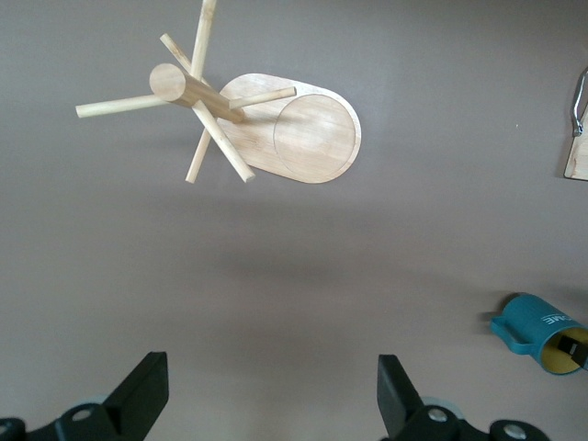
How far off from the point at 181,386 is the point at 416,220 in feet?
1.596

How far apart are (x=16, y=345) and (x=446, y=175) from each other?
75.2 cm

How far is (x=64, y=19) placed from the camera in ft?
1.571

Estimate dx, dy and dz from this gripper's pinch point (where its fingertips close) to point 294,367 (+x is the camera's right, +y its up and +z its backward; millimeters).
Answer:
(6, -184, -444)

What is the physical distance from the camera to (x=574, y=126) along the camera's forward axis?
50.7cm

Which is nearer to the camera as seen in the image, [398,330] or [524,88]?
[524,88]

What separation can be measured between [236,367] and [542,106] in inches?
24.60

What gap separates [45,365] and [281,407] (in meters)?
0.413

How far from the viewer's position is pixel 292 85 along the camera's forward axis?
496 millimetres

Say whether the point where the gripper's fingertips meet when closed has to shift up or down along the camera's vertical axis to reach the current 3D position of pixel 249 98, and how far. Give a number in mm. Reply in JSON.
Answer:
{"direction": "up", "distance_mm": 197}

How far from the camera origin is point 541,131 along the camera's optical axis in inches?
20.24

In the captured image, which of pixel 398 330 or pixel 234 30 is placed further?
pixel 398 330

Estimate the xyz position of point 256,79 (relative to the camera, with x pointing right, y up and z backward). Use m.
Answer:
(-0.056, 0.201, -0.493)

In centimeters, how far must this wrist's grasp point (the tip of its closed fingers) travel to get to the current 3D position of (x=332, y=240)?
39.6

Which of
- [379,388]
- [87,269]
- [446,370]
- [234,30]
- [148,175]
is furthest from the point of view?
[446,370]

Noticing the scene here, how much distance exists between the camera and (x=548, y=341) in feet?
1.675

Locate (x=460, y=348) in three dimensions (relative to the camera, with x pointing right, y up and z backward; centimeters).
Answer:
(27.8, -21.1, -60.1)

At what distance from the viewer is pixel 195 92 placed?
10.18 inches

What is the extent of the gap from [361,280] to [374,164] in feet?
0.602

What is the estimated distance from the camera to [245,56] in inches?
19.29

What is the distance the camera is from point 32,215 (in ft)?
1.780

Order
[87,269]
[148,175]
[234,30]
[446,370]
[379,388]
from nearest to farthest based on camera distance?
[379,388] < [234,30] < [148,175] < [87,269] < [446,370]

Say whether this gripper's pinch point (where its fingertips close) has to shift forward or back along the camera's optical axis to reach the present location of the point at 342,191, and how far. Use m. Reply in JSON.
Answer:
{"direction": "forward", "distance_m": 0.371}

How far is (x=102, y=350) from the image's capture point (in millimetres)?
599

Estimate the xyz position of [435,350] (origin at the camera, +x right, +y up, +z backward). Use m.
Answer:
(0.234, -0.214, -0.601)

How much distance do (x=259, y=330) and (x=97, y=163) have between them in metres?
0.360

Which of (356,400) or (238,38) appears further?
(356,400)
